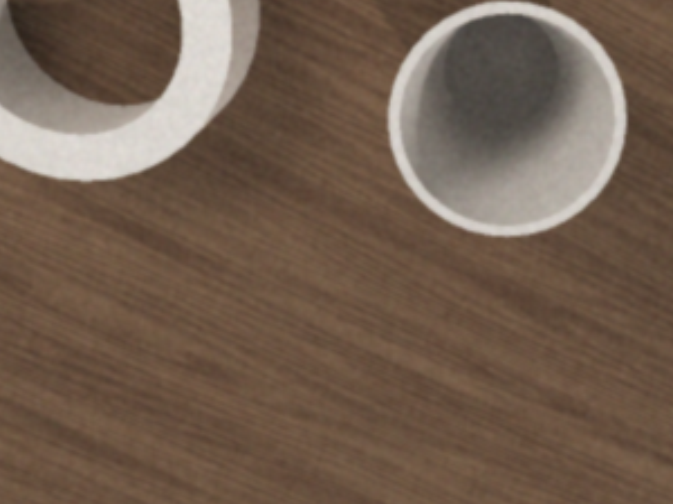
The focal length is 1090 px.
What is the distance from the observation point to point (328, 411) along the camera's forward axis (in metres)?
0.461

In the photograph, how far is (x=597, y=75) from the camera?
32.2 cm

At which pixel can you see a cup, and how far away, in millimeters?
[508,119], 406 millimeters

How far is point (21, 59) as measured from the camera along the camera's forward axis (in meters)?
0.419

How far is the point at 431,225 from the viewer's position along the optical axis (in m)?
0.428

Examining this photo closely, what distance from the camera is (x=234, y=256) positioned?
44.3 cm

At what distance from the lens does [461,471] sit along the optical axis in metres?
0.463

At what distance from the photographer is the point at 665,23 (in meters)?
0.391
